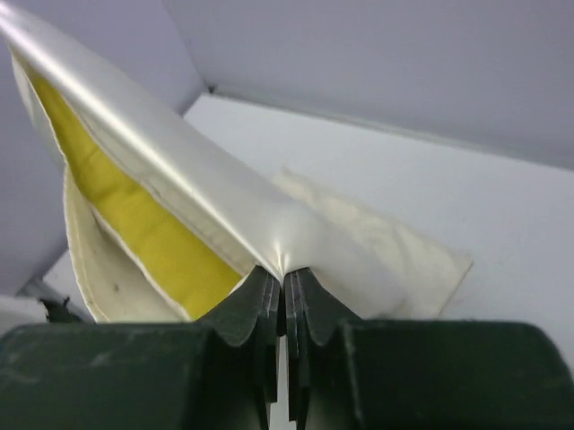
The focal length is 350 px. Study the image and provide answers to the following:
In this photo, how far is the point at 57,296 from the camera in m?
0.836

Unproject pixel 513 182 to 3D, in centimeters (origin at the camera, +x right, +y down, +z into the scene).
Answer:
(44.3, -6.1, 67.8)

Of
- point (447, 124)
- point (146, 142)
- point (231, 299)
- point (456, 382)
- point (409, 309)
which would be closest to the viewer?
point (456, 382)

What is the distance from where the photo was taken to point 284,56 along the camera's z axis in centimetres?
86.4

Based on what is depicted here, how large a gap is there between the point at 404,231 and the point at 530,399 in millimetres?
690

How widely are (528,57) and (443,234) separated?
12.76 inches

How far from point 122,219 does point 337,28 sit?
0.671m

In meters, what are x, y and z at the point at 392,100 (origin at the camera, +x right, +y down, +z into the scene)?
(0.243, -0.257, 0.799)

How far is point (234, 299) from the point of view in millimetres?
92

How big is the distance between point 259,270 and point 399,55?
0.704m

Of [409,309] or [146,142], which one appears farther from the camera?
[409,309]

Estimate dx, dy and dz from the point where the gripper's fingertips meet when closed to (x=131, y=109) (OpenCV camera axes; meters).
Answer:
(-0.076, -0.072, 0.031)

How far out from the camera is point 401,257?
659mm

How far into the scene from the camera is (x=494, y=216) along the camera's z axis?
654 millimetres

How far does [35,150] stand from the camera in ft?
2.636

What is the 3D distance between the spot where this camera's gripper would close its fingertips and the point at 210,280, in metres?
0.063

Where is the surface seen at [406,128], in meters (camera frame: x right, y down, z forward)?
(0.285, -0.200, 0.826)

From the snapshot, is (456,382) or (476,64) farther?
(476,64)

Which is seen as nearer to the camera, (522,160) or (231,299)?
(231,299)

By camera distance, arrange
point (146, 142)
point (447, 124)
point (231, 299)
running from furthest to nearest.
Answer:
point (447, 124)
point (146, 142)
point (231, 299)

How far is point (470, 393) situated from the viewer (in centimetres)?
2.8

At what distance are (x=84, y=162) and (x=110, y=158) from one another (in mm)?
18

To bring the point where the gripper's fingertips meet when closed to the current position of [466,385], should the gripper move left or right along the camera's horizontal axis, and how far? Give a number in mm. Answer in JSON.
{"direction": "right", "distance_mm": 17}

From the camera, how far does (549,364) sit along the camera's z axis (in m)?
0.029

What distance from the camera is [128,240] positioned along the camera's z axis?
205 millimetres

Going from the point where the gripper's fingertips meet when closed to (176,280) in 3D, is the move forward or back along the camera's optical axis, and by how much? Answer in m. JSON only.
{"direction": "forward", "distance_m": 0.050}

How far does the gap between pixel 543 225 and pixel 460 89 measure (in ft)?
0.971
